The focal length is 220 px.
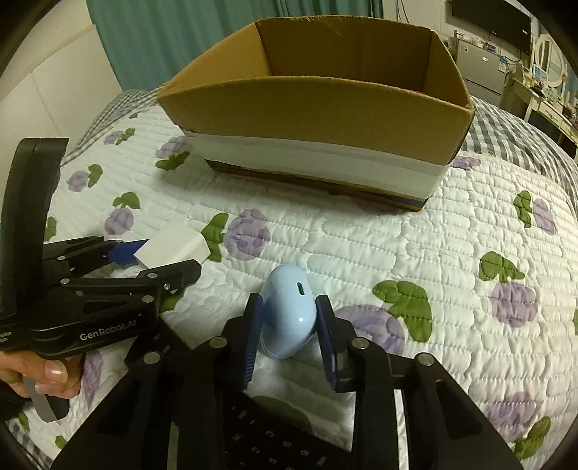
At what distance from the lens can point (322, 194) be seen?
0.597ft

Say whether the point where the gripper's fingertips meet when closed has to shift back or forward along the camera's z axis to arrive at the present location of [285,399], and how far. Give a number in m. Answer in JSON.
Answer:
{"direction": "back", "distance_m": 0.024}

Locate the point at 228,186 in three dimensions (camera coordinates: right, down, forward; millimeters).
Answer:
(-60, -56, 210)

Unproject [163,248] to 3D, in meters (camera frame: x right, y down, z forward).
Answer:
(-0.102, 0.005, 0.160)

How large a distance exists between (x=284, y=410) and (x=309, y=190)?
0.544 ft

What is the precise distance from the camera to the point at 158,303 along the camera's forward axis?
0.388 feet

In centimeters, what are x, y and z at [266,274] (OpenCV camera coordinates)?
(-1.7, 2.3, 15.9)

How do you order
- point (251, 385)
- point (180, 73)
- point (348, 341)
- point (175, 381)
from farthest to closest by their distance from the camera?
point (180, 73) > point (251, 385) > point (348, 341) > point (175, 381)

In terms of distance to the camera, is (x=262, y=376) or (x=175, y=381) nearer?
(x=175, y=381)

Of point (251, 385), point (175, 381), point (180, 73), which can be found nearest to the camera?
point (175, 381)

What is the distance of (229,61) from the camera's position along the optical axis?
180 mm

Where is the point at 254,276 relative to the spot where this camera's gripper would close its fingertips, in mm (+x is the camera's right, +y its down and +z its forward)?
(-27, -12, 32)

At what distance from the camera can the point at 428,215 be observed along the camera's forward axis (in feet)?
0.502

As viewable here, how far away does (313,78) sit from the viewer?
0.280 feet

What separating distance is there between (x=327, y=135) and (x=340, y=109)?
2.2 cm

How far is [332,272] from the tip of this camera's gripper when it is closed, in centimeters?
3.6

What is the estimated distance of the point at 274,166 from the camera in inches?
6.57

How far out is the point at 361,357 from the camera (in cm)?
6.9

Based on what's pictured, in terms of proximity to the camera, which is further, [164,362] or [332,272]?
[332,272]

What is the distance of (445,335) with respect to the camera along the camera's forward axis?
100mm

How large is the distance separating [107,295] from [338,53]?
32.4cm

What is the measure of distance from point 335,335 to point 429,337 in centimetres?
6.8

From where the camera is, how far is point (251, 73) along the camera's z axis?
0.218 metres

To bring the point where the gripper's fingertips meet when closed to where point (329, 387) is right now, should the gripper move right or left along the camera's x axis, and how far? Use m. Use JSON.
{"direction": "right", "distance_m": 0.022}

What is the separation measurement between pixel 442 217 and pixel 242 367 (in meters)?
0.174

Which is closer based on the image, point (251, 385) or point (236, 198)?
point (251, 385)

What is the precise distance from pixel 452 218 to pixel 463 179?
0.054m
